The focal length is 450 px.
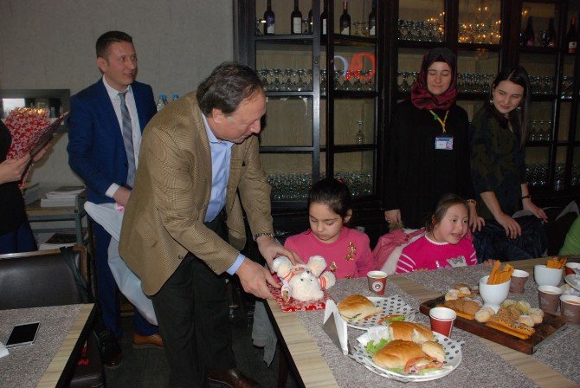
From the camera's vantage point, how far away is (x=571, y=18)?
12.4 feet

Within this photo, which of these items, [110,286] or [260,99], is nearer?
[260,99]

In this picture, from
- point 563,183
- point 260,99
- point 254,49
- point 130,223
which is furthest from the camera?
point 563,183

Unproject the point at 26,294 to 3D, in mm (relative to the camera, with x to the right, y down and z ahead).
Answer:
(-948, 359, 1620)

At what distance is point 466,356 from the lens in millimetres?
1133

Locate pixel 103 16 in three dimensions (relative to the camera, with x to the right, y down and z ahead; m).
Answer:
(-1.43, -1.35, 3.45)

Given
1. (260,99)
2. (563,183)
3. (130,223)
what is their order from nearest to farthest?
1. (260,99)
2. (130,223)
3. (563,183)

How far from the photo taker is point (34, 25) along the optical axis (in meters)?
3.38

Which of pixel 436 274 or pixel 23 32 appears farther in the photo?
pixel 23 32

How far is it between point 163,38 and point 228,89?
2.39 meters

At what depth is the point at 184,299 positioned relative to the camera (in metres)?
1.86

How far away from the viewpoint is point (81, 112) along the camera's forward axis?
2422 millimetres

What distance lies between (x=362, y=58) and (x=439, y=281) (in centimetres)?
213

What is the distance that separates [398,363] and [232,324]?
210 cm

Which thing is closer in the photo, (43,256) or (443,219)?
(43,256)

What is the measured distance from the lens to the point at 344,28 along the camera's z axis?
128 inches

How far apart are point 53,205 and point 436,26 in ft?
9.97

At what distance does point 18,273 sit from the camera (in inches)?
63.4

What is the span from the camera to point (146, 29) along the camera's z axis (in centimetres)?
351

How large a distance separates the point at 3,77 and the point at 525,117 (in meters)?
3.62

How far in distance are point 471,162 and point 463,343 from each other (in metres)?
1.55

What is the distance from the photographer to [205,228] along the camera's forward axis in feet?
5.26

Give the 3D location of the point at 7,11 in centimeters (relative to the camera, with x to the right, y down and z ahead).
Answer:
(-210, -135, 334)
